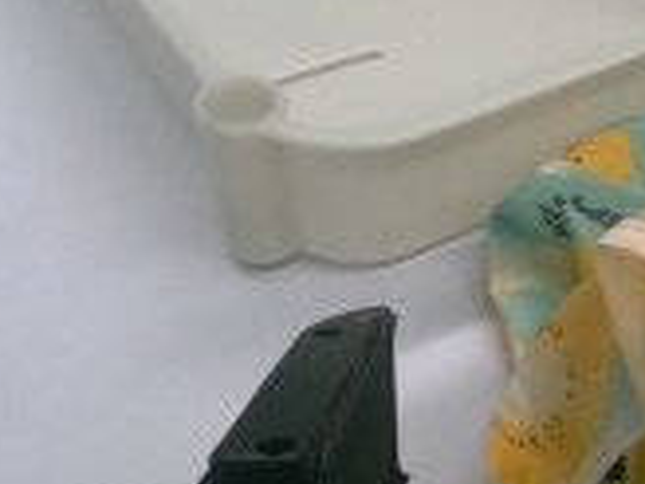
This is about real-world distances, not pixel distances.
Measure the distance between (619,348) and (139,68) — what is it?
0.546 ft

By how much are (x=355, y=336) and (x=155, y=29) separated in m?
0.126

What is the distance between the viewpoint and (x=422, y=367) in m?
0.169

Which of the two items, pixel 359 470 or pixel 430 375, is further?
pixel 430 375

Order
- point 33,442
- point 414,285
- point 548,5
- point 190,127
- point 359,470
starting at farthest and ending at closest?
point 548,5, point 190,127, point 414,285, point 33,442, point 359,470

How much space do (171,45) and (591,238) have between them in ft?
0.306

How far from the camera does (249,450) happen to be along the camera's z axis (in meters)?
0.067

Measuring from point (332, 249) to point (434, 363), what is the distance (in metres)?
0.033

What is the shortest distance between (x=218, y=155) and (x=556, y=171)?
0.211 ft

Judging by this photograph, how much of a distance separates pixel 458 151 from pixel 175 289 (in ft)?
0.214

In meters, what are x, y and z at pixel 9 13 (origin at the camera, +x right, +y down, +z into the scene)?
(-0.081, -0.060, 0.262)

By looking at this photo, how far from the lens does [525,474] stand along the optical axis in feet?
0.444

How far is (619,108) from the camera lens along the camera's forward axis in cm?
18.7

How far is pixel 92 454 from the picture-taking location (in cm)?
16.2

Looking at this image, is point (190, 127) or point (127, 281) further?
point (190, 127)

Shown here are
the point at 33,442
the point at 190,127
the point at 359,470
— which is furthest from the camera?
the point at 190,127

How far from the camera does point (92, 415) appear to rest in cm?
16.8

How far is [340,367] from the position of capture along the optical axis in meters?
0.078

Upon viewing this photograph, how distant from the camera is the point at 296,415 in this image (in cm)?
7.1

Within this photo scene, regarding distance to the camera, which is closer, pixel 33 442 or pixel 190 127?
pixel 33 442

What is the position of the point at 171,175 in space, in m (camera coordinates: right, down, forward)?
(-0.033, -0.015, 0.213)

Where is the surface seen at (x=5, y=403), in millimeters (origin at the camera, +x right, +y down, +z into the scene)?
(-57, 30, 171)

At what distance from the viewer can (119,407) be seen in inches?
6.63
